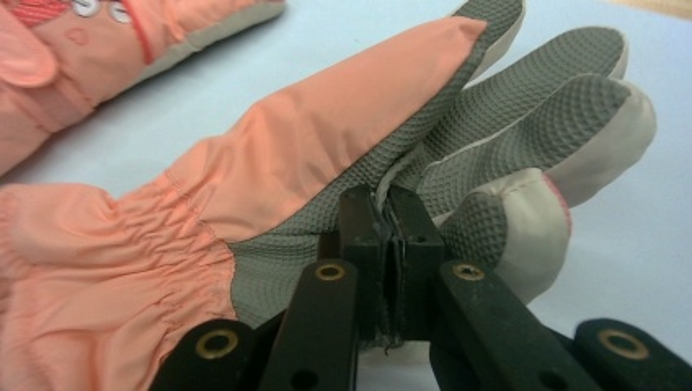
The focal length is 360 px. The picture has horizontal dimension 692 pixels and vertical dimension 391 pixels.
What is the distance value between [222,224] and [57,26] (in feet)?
0.376

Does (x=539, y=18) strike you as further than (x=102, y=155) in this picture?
Yes

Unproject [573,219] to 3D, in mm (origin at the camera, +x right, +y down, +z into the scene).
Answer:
(94, 10, 146)

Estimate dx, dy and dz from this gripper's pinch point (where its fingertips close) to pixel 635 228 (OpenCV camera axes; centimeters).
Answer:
(10.8, 0.7, 3.0)

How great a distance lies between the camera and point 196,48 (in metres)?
0.183

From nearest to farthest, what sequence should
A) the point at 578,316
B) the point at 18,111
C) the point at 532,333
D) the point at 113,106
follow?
the point at 532,333 < the point at 578,316 < the point at 18,111 < the point at 113,106

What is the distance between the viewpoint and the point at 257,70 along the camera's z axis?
0.620 feet

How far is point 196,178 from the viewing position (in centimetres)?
13.9

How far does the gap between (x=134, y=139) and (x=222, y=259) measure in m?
0.085

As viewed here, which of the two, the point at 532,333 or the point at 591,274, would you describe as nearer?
the point at 532,333

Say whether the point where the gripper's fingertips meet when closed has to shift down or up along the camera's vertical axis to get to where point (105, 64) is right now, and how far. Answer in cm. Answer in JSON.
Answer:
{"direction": "up", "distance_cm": 6.6}

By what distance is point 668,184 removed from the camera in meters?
0.150

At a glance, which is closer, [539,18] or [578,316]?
[578,316]

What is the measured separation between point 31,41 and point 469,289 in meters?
0.192

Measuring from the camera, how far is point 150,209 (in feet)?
0.460

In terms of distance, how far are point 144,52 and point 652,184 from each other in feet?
0.770

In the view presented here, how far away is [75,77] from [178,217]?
8.2 centimetres

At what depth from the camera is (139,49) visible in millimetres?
164

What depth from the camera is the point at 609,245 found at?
14.0 cm

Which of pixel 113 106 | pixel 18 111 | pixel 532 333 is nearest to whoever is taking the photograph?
pixel 532 333

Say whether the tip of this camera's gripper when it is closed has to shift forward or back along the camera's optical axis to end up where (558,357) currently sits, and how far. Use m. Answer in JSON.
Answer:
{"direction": "back", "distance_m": 0.065}

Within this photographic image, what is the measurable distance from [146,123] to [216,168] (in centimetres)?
6.9

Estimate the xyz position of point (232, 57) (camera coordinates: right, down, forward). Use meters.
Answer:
(-0.062, -0.076, 0.194)

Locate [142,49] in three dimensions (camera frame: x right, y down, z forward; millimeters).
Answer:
(-95, -68, 165)

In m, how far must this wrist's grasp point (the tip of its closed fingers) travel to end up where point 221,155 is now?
0.065

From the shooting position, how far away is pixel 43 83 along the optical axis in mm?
147

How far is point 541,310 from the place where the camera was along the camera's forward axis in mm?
131
